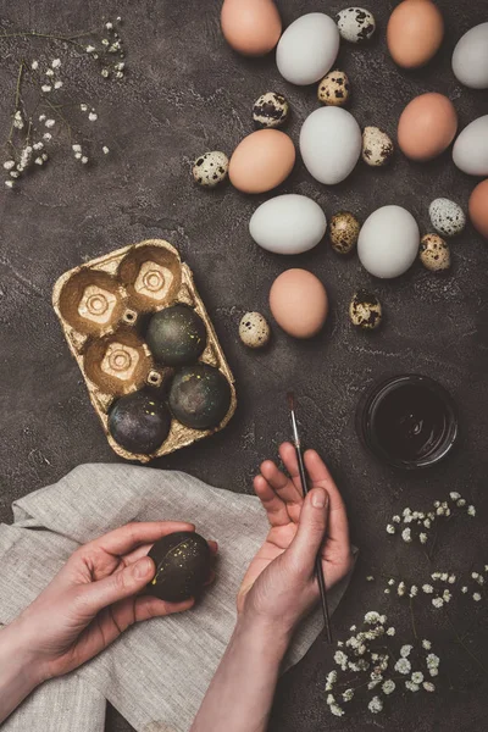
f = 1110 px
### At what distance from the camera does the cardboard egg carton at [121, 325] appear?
80.6 cm

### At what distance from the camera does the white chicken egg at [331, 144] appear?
79.5 cm

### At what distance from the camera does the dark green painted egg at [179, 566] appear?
75.5 cm

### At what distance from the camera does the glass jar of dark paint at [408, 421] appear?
80.0 cm

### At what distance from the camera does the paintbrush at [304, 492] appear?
77.8 cm

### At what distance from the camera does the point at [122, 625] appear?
81.5 cm

